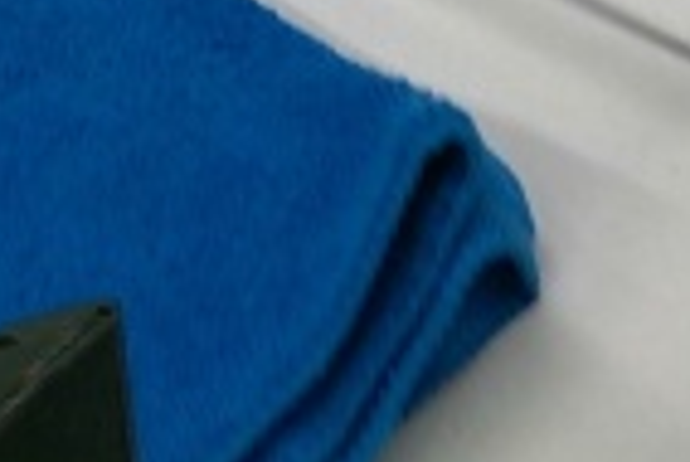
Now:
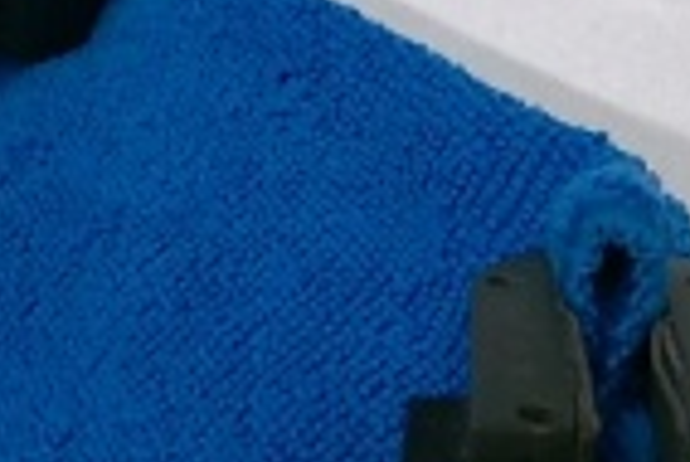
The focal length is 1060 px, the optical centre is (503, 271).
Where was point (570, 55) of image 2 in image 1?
[414, 58]
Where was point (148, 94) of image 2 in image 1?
[116, 51]
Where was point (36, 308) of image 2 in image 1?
[16, 178]
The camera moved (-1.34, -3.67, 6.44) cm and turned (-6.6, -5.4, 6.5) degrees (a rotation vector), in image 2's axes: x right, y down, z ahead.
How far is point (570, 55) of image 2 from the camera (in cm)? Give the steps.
In image 1: (414, 58)
Lens distortion: small
Corrected for the turn = (414, 58) rotated by (6.6, 5.4, -6.5) degrees = (482, -65)
Parallax in y = -65 − 55 = -120 px
Pixels from centre = -65 − 271 = -336 px
Depth = (focal length × move down − pixels from centre × move ahead) / parallax = (1060 × (-3.67) − (-336) × 6.44) / (-120) = (-3890.2 − (-2163.84)) / (-120) = -1726.36 / (-120) = 14.4 cm
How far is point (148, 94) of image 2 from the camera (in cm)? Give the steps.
In image 1: (116, 51)
Lens distortion: small
Corrected for the turn = (116, 51) rotated by (6.6, 5.4, -6.5) degrees = (188, -31)
Parallax in y = -31 − 94 = -125 px
Pixels from centre = -31 − 271 = -302 px
Depth = (focal length × move down − pixels from centre × move ahead) / parallax = (1060 × (-3.67) − (-302) × 6.44) / (-125) = (-3890.2 − (-1944.88)) / (-125) = -1945.32 / (-125) = 15.6 cm
